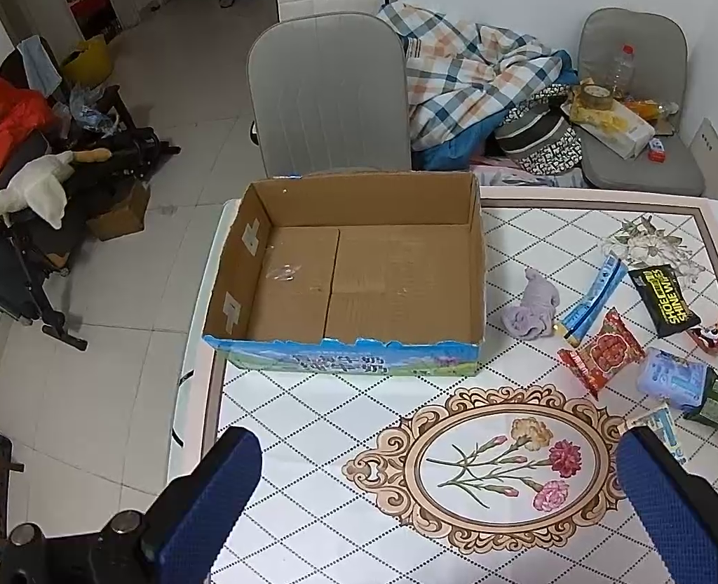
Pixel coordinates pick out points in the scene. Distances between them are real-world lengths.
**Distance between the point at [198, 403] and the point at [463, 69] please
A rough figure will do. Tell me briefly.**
About 103 centimetres, straight-line.

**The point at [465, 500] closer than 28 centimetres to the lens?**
no

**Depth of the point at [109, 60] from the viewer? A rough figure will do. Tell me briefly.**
The depth is 271 centimetres.

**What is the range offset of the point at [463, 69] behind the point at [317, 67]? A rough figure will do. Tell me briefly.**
Roughly 16 centimetres.

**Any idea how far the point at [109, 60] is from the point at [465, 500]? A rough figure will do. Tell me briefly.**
About 381 centimetres apart.

